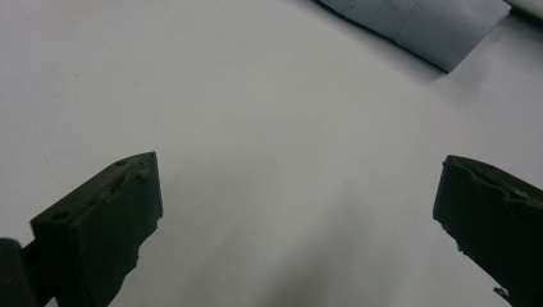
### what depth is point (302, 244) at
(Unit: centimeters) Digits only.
13.1

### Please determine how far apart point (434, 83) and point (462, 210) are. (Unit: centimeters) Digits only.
18.1

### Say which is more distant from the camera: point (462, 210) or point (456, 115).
point (456, 115)

